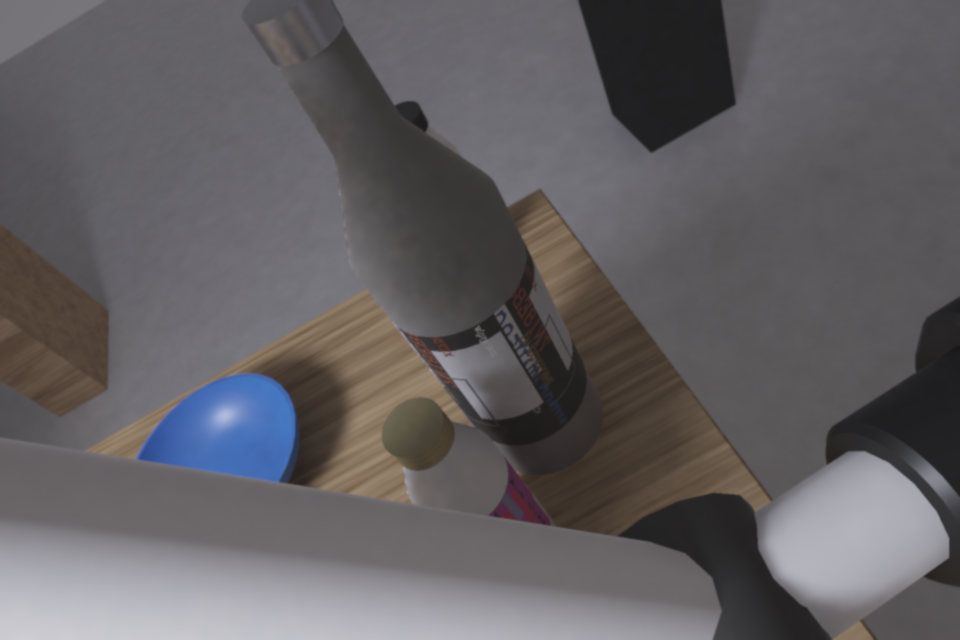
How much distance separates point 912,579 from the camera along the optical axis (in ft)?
0.729

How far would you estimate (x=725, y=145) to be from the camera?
1670 millimetres

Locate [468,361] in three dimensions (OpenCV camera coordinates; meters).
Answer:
(-0.006, 0.020, 0.354)

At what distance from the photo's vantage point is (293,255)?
203.7 centimetres

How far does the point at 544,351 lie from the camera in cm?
37.3

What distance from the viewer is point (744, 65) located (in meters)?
1.806

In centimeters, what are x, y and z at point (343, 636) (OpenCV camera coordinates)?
(-3.1, 7.2, 16.6)

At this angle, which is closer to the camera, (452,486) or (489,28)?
(452,486)

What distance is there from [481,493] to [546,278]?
236 millimetres

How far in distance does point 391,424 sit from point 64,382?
6.265 ft

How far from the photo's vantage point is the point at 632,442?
43.8 centimetres

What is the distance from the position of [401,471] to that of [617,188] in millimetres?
1348

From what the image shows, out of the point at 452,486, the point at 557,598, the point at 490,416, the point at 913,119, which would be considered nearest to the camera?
the point at 557,598

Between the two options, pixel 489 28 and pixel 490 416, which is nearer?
pixel 490 416

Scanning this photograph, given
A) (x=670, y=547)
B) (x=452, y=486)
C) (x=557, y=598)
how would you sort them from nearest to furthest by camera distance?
(x=557, y=598)
(x=670, y=547)
(x=452, y=486)

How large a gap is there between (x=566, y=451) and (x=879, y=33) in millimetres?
1707

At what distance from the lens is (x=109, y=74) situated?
11.175ft

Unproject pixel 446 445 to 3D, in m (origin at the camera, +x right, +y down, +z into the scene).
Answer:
(-0.015, 0.055, 0.322)

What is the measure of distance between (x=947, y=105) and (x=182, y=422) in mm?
1600

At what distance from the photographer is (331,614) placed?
164 millimetres

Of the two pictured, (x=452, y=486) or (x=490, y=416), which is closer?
(x=452, y=486)

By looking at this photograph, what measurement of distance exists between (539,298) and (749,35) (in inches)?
70.49

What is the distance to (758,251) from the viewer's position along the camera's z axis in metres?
1.464
